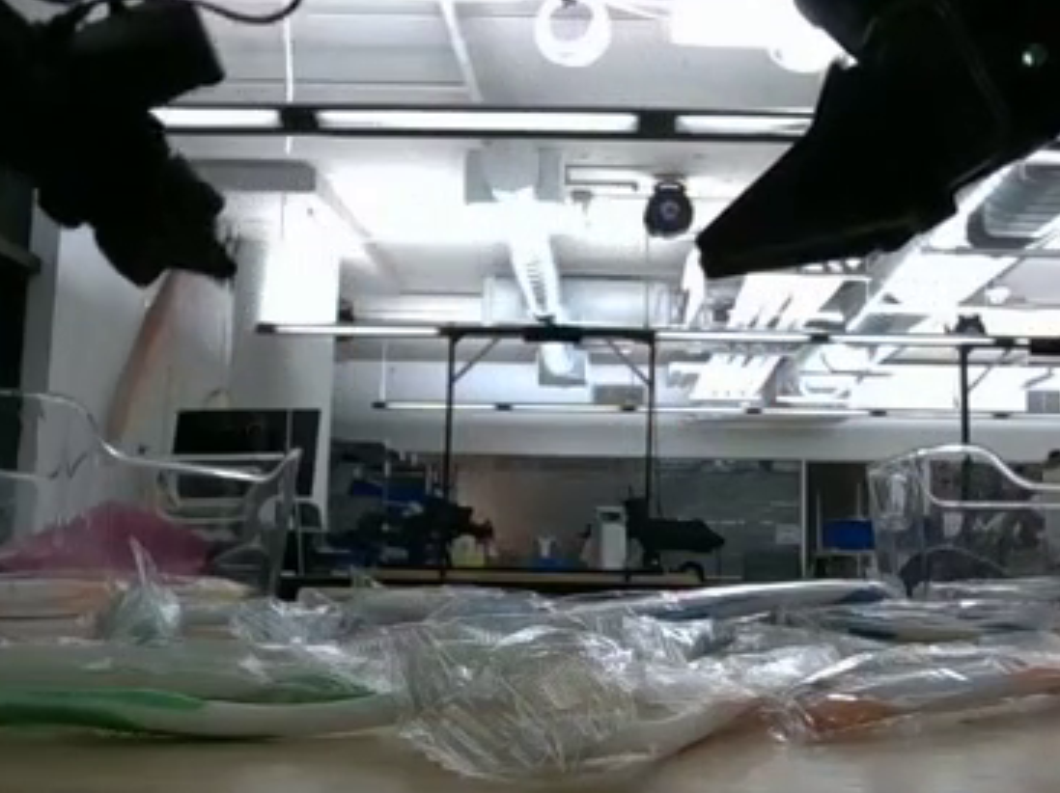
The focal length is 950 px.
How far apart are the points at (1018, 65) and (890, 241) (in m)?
0.103
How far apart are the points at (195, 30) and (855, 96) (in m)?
0.311
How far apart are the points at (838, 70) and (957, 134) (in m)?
0.054
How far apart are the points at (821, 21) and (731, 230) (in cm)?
11.3
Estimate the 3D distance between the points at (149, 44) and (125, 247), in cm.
10.2
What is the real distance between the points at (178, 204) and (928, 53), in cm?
30.7
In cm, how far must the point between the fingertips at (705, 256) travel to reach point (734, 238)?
3.6
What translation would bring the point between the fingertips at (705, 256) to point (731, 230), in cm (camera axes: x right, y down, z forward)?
0.6, -0.2, -3.6
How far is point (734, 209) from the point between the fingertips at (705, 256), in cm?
4.0
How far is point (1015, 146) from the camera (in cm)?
35.9
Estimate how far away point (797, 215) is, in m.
0.346
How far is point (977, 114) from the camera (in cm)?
28.6
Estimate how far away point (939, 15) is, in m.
0.285
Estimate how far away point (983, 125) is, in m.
0.286
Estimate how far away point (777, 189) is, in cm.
34.7
